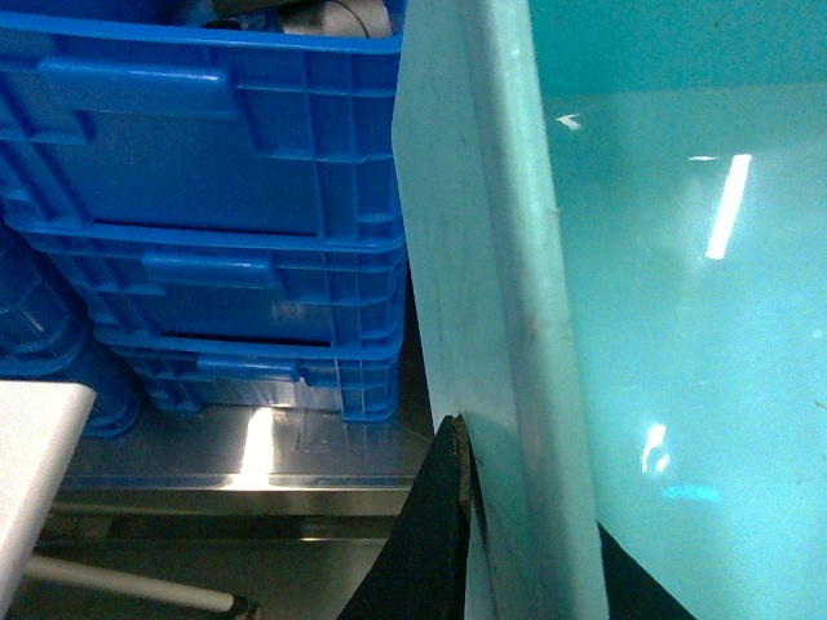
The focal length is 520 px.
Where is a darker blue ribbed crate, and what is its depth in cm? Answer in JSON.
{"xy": [188, 375], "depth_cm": 59.7}
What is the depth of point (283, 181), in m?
0.338
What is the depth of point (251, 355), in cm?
53.9
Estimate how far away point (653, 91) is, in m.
0.161
